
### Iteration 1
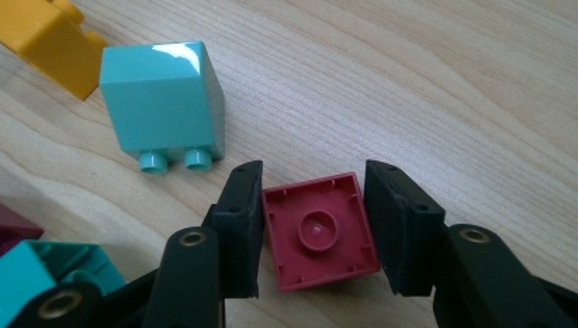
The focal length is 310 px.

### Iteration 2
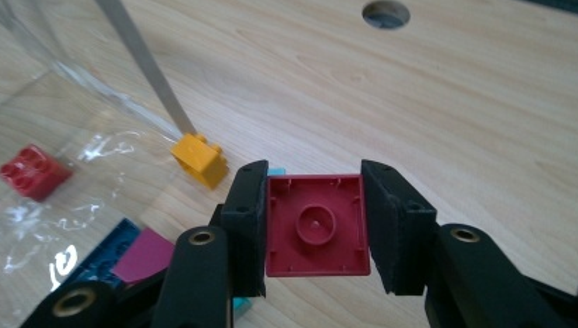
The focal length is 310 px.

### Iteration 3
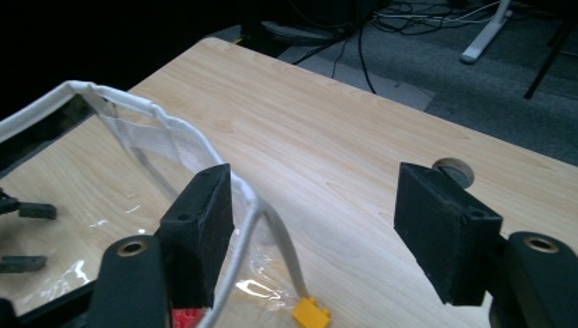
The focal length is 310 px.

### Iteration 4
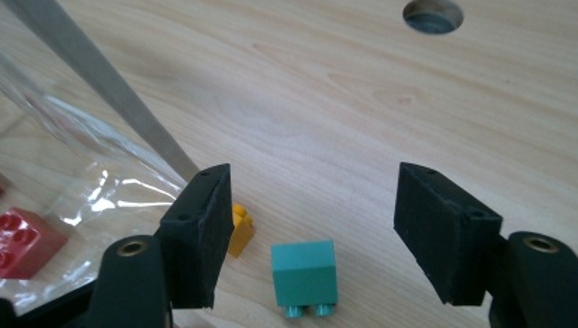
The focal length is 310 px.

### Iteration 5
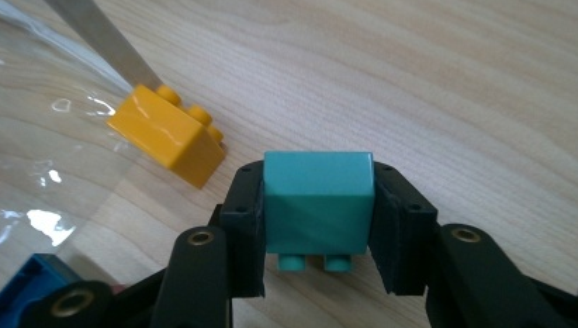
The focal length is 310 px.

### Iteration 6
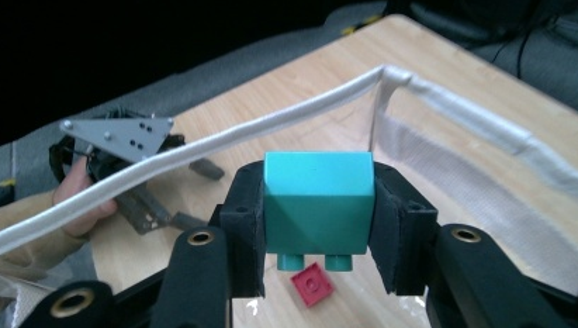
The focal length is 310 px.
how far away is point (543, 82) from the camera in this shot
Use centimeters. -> 129.5 cm
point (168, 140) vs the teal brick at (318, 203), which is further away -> point (168, 140)
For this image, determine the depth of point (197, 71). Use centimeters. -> 144.0 cm
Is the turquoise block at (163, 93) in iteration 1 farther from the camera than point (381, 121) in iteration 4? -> no
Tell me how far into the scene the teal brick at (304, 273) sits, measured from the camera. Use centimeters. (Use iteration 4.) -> 14.9 cm
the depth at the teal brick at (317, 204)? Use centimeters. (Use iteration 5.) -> 7.7 cm
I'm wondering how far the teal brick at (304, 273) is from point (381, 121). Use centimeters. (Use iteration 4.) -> 12.4 cm
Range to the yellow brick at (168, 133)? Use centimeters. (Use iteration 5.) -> 10.4 cm
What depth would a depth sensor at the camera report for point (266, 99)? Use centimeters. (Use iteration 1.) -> 12.4 cm
